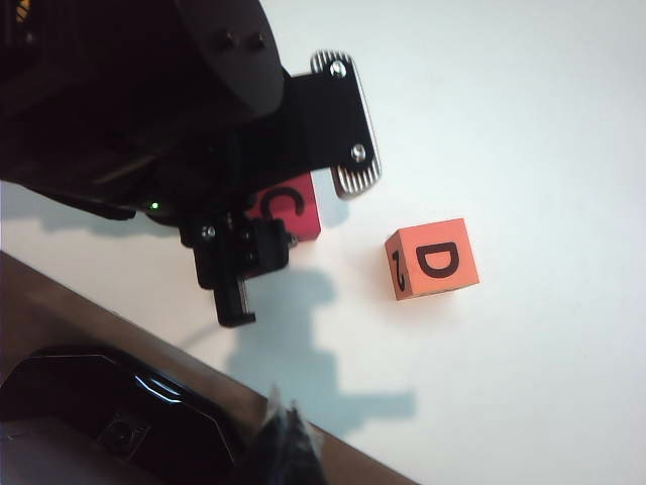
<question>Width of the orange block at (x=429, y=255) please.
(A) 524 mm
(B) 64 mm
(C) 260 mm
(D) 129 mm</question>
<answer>B</answer>
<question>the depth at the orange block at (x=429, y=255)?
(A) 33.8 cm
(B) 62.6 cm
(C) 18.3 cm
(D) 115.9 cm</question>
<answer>A</answer>
